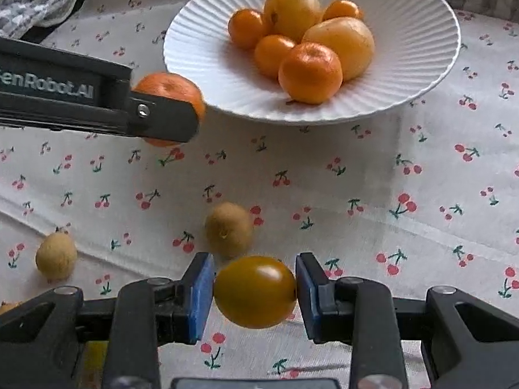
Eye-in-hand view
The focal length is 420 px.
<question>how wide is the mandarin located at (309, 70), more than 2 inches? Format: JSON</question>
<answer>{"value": false}</answer>
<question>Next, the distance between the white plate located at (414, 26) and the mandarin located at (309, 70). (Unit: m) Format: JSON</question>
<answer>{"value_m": 0.111}</answer>
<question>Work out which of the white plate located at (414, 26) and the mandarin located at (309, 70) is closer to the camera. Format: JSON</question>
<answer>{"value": "mandarin"}</answer>
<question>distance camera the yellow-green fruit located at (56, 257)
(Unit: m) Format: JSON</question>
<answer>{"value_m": 0.223}</answer>
